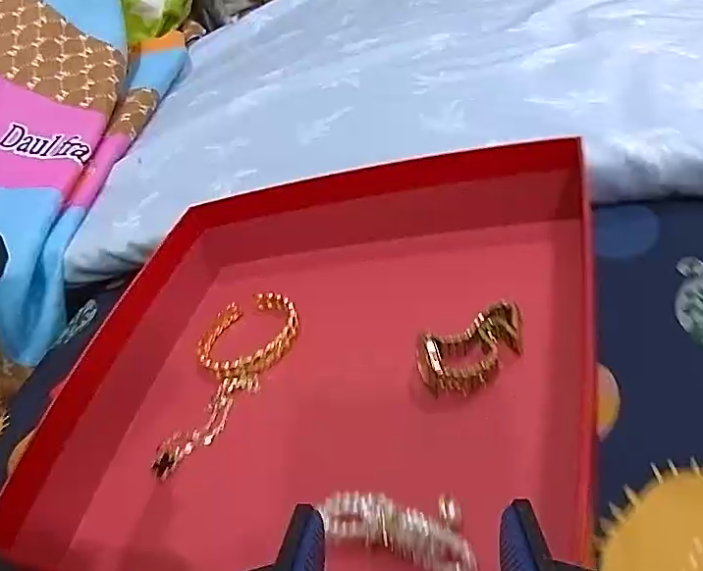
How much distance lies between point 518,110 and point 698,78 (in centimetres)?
12.1

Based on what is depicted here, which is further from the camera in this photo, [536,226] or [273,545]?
[536,226]

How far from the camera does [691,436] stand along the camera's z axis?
0.617ft

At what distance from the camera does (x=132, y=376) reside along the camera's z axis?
31.6 cm

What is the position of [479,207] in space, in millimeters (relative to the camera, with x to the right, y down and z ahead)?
(68, -43, 321)

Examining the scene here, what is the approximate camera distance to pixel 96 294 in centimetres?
46.9

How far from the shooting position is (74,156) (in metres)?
0.530

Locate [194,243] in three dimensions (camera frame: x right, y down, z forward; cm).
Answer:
(-10.0, -2.8, 37.9)

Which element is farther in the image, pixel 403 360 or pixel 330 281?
pixel 330 281

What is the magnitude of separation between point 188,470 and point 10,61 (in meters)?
0.570

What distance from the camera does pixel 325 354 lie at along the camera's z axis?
29.5cm

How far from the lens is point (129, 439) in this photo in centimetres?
30.1

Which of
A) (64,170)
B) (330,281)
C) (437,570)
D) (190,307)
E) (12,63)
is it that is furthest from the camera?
(12,63)

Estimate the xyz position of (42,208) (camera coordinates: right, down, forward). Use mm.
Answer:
(-267, -74, 479)

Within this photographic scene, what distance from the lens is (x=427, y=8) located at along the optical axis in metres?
0.643

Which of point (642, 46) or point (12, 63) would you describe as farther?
point (12, 63)

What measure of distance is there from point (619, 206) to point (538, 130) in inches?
2.56

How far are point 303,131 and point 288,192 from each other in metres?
0.114

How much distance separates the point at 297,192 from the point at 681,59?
10.93 inches

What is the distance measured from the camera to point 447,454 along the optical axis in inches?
8.81

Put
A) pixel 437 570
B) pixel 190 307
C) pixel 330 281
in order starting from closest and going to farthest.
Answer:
pixel 437 570
pixel 330 281
pixel 190 307

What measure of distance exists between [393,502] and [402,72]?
0.374 metres

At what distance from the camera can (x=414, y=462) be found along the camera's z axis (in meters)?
0.226
